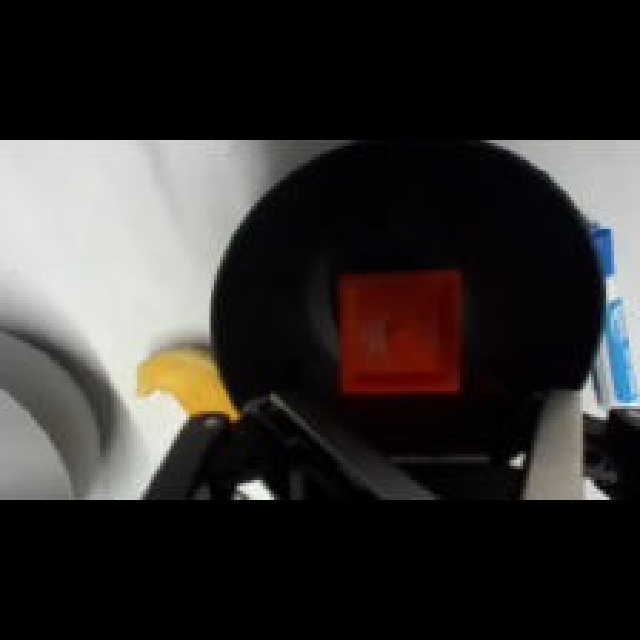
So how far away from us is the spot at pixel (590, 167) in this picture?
17.9 cm
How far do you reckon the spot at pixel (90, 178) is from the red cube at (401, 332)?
19.2 cm
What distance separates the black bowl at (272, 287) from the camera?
18.3 cm
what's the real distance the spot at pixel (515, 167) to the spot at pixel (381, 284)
6.8 cm
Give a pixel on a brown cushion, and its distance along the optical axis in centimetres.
not in frame
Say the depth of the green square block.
not in the image
